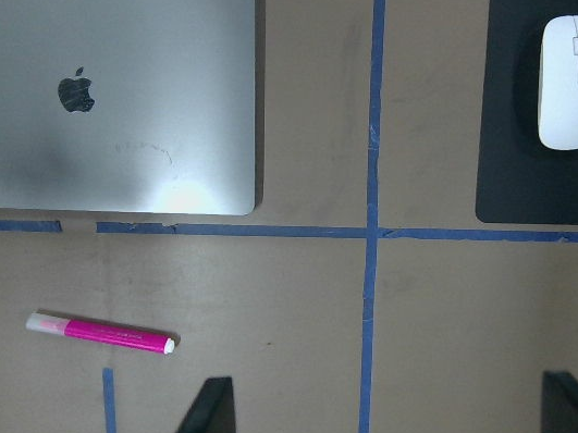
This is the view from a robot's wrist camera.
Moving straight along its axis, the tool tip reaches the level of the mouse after 27 cm.
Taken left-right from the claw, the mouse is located 17 cm to the right.
